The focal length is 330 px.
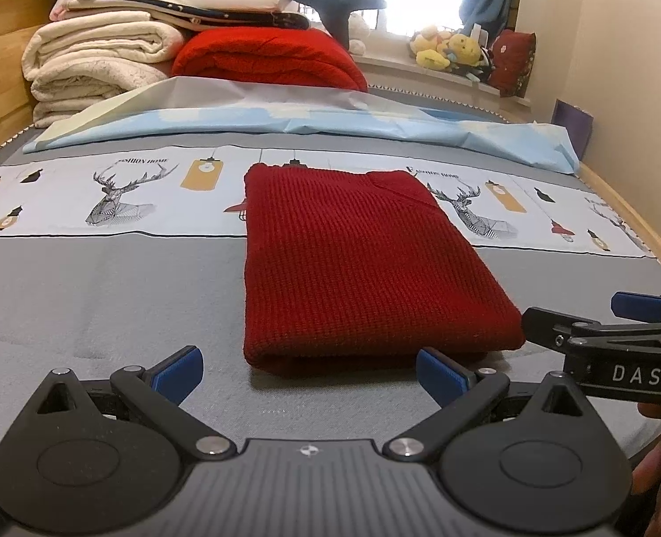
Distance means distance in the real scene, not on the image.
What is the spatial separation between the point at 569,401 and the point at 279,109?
902 millimetres

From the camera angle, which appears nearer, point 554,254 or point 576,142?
point 554,254

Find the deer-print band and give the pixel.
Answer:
[118,195]

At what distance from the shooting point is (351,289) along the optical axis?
26.9 centimetres

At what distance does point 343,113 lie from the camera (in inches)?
33.30

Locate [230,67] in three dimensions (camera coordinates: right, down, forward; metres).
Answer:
(-0.264, -0.549, 0.750)

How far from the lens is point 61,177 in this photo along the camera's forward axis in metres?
0.507

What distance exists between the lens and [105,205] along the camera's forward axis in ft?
1.462

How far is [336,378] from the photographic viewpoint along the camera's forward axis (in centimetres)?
28.3

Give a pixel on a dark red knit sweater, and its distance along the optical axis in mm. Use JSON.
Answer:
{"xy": [357, 266], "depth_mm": 286}

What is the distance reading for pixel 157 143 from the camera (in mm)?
636

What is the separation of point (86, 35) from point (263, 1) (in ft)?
1.865

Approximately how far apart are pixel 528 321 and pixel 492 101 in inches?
63.52

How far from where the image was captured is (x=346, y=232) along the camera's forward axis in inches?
12.17

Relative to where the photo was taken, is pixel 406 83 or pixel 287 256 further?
pixel 406 83

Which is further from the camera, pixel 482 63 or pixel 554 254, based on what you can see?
pixel 482 63

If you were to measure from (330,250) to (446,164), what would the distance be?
21.64 inches

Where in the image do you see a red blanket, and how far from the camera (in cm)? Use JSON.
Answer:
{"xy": [268, 58], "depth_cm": 75.1}

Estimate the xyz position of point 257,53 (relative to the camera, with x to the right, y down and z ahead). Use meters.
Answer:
(-0.188, -0.576, 0.734)

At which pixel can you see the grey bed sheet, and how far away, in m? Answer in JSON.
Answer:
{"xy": [100, 293], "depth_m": 0.315}

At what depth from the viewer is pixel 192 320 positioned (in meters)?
0.311

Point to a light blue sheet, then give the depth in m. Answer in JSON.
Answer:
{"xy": [304, 120], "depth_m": 0.772}
